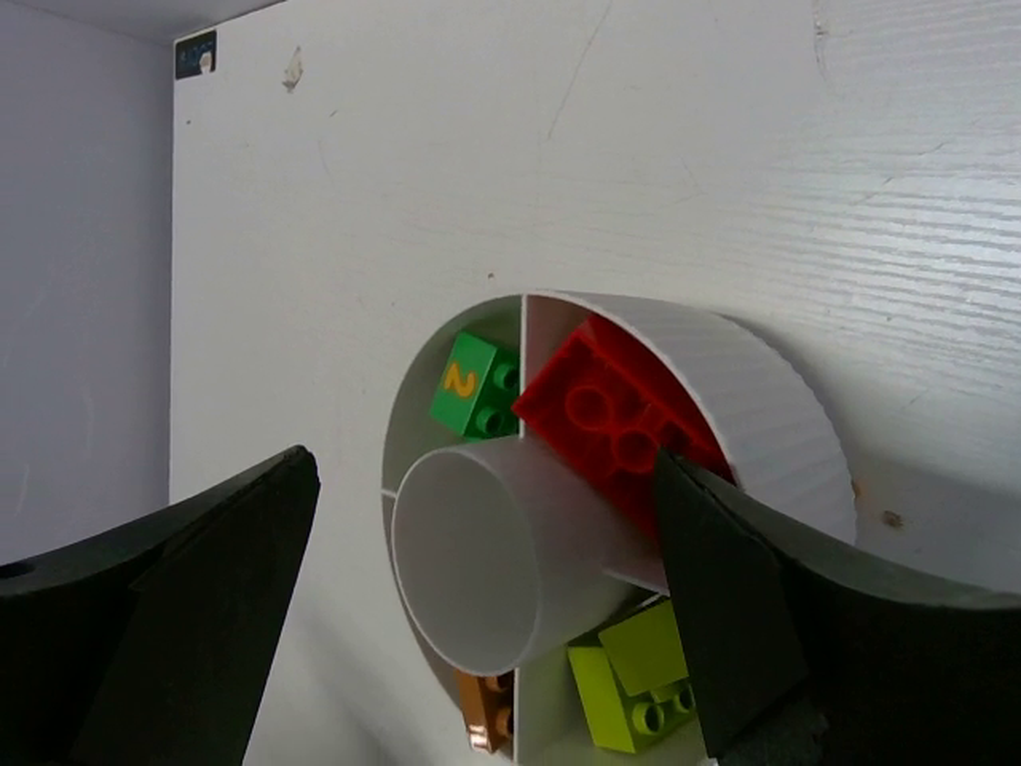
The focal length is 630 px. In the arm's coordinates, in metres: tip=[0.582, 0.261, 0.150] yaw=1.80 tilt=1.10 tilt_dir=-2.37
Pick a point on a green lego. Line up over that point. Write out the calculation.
Green lego: at (474, 388)
Spot straight below the gripper: (550, 454)
Gap right in the picture ≈ -0.037 m
Gap up in the picture ≈ 0.017 m
Picture right, in the arm's axes = (cos(yaw), sin(yaw)) = (cos(1.80), sin(1.80)) = (-0.227, 0.974)
Picture up, in the arm's axes = (-sin(yaw), cos(yaw)) = (-0.974, -0.227)
Move = gap right × picture right + gap up × picture up = -0.037 × (-0.227, 0.974) + 0.017 × (-0.974, -0.227) = (-0.008, -0.040) m
Goal = tip + move = (0.582, 0.261) + (-0.008, -0.040) = (0.574, 0.221) m
Distance to move = √((-0.008)² + (-0.040)²) = 0.041 m
Already lined up (within 0.02 m)? 0.041 ≥ 0.02, so no
